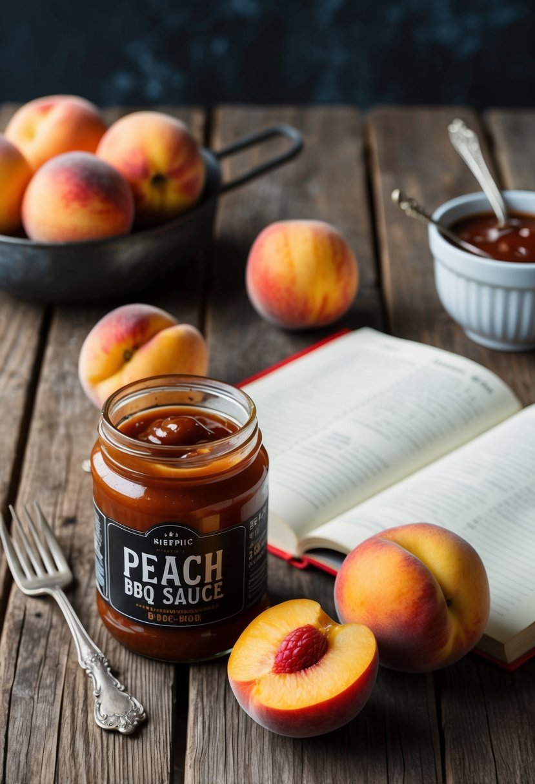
The true width of the halved peach located at x=302, y=670 is 2.5 in.
The span of the glass jar from edge to edge is 3.0 in.
Comparing the glass jar and the book page located at x=366, y=420, the smaller distance from the camera belongs to the glass jar.
In reality, the fresh peach located at x=415, y=595 is 2.7 in wide.
The maximum extent of the glass jar is roughly 5.0 in.
The silver spoon located at x=477, y=166 appears at a camera distance of 37.0 in.
